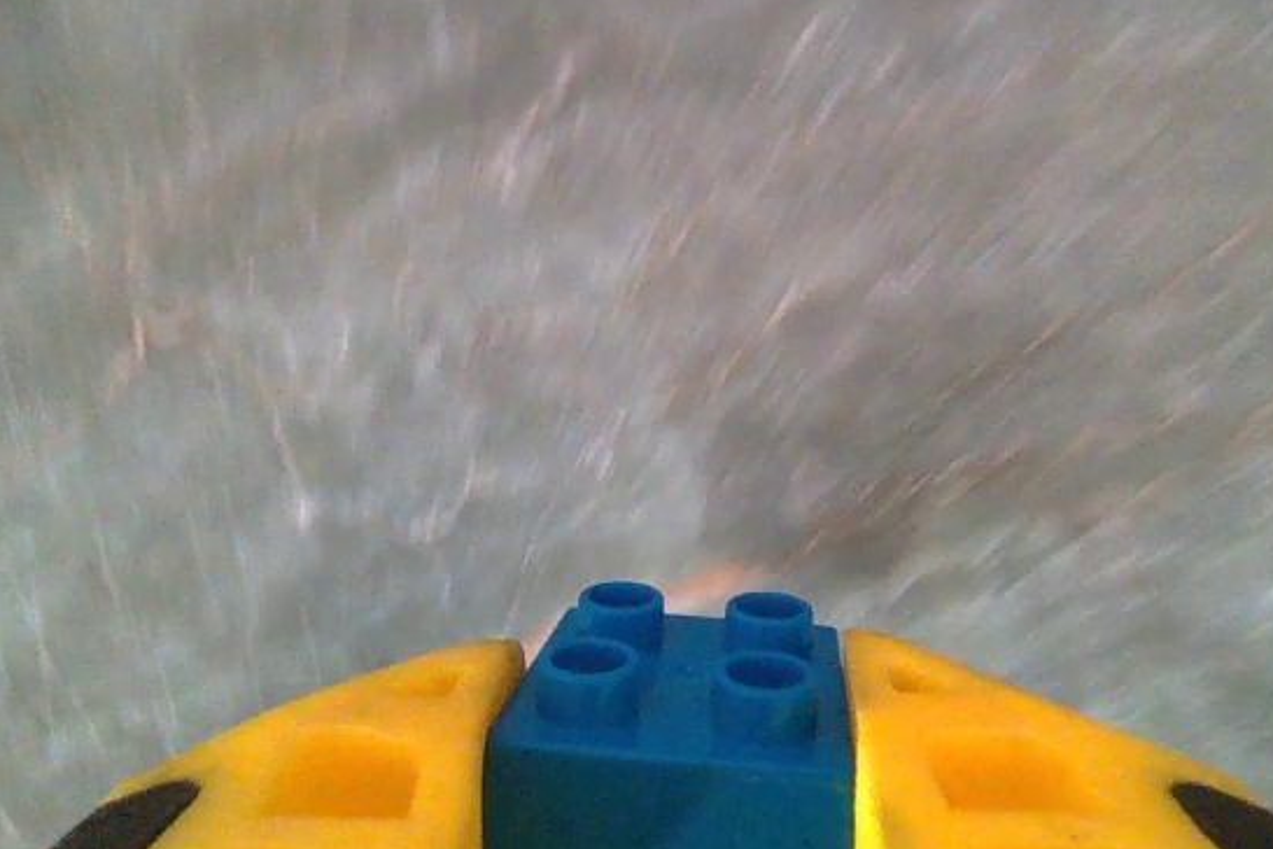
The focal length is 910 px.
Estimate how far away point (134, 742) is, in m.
0.189
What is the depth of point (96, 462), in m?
0.193
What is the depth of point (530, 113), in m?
0.169
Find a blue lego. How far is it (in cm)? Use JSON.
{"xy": [672, 763], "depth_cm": 6.9}
